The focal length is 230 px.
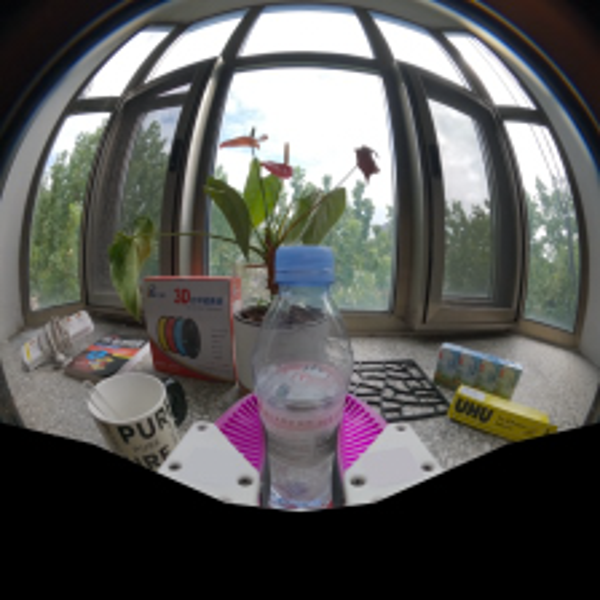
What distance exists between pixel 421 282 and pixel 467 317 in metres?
0.237

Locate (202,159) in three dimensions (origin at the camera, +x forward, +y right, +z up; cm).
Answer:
(64.8, -33.8, 48.1)

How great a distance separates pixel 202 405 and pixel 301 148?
77.1cm

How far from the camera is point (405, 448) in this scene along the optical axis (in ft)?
0.249

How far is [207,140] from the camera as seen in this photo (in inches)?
25.03

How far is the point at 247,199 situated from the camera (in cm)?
44.1

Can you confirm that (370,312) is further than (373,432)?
Yes

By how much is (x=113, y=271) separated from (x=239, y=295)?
273 millimetres

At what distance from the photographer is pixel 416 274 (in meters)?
0.671

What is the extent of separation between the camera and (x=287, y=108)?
2.054 ft

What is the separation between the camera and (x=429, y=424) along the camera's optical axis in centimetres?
29.8

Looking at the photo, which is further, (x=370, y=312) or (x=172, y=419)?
(x=370, y=312)

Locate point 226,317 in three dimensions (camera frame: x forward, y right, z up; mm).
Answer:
(407, -133, -33)

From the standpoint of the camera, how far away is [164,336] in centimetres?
42.3

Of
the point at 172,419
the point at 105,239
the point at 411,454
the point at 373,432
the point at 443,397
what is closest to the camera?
the point at 411,454

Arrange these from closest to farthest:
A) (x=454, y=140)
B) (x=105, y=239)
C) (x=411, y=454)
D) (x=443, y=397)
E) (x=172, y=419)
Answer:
1. (x=411, y=454)
2. (x=172, y=419)
3. (x=443, y=397)
4. (x=454, y=140)
5. (x=105, y=239)

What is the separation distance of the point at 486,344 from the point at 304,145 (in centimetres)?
93.3

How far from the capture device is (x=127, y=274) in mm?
369

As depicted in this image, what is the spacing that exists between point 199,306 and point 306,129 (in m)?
0.671

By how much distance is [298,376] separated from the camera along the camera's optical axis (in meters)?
0.092

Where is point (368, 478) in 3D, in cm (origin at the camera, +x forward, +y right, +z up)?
(6.2, 2.4, -6.3)

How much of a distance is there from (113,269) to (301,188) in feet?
1.917

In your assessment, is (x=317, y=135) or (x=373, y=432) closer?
(x=373, y=432)
